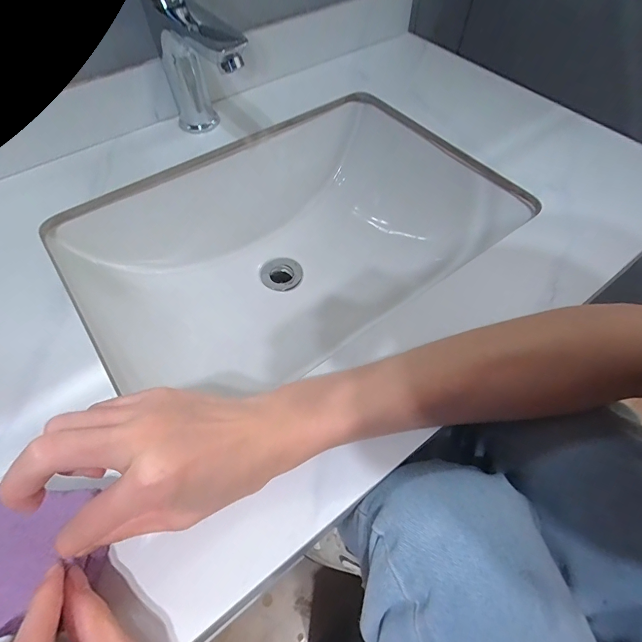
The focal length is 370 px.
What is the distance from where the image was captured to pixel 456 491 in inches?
9.15

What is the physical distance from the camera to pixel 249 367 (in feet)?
1.331

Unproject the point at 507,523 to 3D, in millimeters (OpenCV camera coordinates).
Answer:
(111, 121, 219)

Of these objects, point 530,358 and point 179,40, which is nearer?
point 530,358

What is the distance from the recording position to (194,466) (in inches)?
7.22

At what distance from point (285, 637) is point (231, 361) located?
0.781 metres

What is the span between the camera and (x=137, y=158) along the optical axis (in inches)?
16.92

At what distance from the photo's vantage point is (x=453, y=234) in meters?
0.448

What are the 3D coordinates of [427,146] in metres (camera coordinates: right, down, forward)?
(0.133, -0.218, 0.458)

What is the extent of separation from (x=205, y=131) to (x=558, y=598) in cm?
54.7

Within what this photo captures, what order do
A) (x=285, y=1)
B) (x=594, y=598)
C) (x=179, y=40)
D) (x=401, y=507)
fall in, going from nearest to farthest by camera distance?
(x=401, y=507) → (x=594, y=598) → (x=179, y=40) → (x=285, y=1)

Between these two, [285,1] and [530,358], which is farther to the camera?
[285,1]

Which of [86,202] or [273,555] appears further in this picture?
[86,202]

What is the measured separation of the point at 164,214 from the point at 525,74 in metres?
0.485

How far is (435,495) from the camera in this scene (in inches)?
9.15

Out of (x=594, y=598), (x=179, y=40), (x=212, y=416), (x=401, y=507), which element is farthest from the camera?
(x=179, y=40)

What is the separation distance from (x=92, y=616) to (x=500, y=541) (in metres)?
0.221

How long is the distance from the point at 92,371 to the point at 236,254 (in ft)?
0.918

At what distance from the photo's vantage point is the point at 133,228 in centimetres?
45.3

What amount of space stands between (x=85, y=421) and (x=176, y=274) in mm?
331

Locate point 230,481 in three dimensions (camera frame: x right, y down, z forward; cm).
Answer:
(-4.9, 8.7, 19.9)

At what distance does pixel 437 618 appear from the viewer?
8.13 inches

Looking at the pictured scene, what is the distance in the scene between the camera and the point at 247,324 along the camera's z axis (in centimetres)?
47.1
